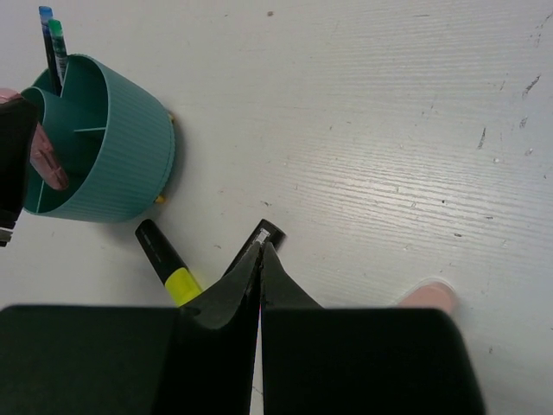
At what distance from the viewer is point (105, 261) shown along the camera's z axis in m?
0.38

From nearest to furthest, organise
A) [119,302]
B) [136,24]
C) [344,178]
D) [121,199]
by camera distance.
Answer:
1. [344,178]
2. [121,199]
3. [119,302]
4. [136,24]

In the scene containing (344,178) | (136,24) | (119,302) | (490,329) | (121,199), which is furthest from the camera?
(136,24)

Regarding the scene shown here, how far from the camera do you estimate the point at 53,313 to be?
0.03 metres

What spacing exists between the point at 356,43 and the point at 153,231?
259 millimetres

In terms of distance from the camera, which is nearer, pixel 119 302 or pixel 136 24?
pixel 119 302

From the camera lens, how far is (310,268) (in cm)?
27.2

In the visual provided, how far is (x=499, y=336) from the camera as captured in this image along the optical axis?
208 millimetres

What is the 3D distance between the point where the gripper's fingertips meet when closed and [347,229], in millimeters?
129

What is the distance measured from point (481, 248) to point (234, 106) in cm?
24.5

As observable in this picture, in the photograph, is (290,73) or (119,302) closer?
(290,73)

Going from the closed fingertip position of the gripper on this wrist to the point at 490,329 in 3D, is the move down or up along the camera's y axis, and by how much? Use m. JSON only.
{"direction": "down", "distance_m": 0.057}

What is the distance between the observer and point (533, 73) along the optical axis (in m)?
0.22

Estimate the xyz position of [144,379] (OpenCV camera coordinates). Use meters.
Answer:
(-0.012, 0.015, 0.029)

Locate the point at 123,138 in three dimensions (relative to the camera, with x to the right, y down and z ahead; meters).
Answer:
(-0.126, -0.061, 0.277)

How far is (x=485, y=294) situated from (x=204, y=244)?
231 mm

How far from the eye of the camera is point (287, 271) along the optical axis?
0.28m

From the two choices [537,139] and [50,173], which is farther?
[50,173]

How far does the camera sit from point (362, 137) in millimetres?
269

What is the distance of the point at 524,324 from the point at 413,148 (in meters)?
0.13

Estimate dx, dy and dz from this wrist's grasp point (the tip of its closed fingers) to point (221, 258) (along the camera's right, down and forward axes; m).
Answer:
(-0.045, 0.026, 0.163)

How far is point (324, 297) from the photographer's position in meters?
0.26

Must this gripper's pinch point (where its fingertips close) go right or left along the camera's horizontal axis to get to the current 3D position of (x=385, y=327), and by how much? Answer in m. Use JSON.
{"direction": "right", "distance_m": 0.017}

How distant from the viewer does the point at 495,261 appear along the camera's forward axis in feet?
0.71

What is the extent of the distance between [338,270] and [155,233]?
0.19 meters

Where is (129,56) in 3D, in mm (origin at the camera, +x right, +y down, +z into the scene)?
(-186, -196, 422)

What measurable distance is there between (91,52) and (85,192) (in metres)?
0.30
